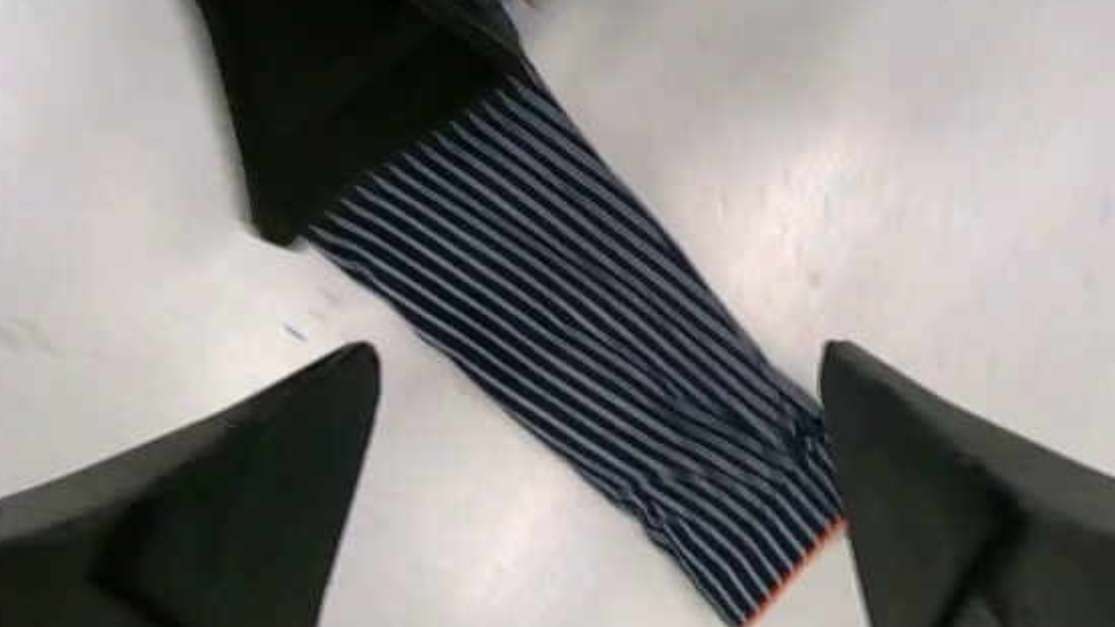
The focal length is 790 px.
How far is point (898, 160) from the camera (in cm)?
32.7
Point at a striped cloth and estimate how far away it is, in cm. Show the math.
Position in the image: (499, 232)
Edges: (530, 427), (684, 260)
Span in the image = √((684 - 530)² + (427 - 260)²) = 227 px
Real span ≈ 8.8 cm
Distance from the camera = focal length · real span / span in the image = 790 · 8.8 / 227 = 30.6 cm
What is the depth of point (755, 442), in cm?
31.5
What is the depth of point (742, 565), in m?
0.32
